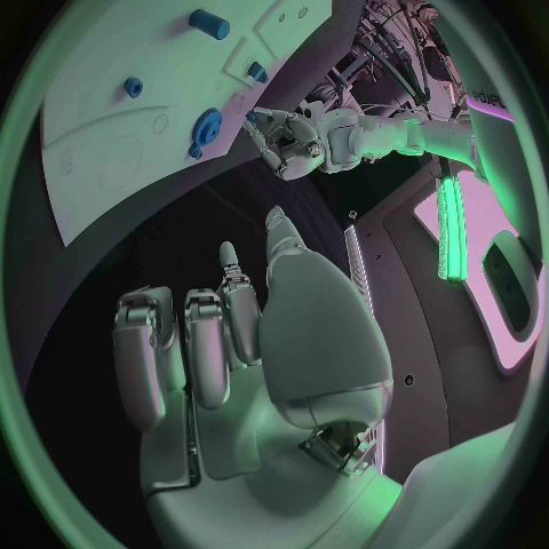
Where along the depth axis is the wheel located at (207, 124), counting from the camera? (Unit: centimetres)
Somewhere near 19.3 centimetres.
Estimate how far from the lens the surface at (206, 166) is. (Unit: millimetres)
Its depth is about 344 millimetres.
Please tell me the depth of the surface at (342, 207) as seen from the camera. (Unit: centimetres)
283.8 centimetres, roughly.
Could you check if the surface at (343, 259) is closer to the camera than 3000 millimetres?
Yes
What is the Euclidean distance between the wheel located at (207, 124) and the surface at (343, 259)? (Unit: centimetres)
Estimated: 274.3 centimetres.
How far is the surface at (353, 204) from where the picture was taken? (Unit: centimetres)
Depth: 272.2 centimetres.
